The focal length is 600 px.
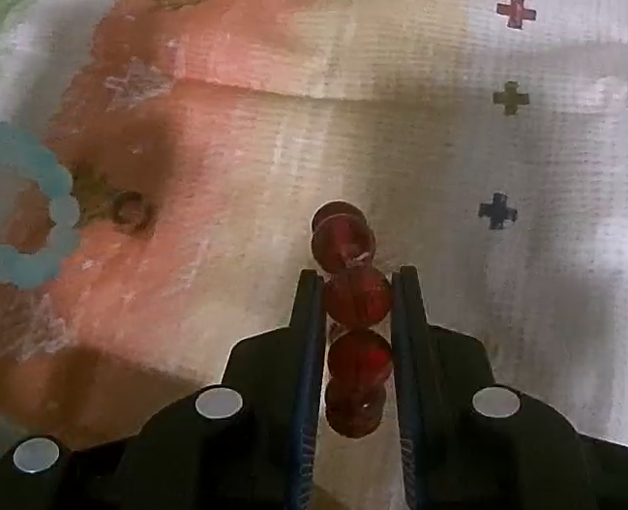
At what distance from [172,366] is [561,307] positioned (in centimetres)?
15.5

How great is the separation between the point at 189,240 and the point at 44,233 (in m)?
0.076

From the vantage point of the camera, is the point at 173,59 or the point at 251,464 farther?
the point at 173,59

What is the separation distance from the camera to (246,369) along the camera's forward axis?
0.309 ft

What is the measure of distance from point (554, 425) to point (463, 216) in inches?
6.67

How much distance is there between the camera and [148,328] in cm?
24.6

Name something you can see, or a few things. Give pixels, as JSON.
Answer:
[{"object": "red bead bracelet", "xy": [355, 320]}]

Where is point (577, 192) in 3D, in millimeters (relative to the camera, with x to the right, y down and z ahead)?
(107, -23, 227)

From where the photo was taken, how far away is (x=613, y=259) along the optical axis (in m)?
0.214

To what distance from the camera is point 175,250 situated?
0.846ft

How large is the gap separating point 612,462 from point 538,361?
14.5 centimetres

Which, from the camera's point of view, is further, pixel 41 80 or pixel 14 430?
pixel 41 80

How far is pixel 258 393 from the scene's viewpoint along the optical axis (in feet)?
0.289

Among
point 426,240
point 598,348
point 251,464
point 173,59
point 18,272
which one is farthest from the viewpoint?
point 173,59

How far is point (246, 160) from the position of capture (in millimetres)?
269

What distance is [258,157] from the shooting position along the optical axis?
268mm

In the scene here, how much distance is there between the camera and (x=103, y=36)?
313 millimetres

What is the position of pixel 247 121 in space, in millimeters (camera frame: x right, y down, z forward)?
(-32, -63, 276)
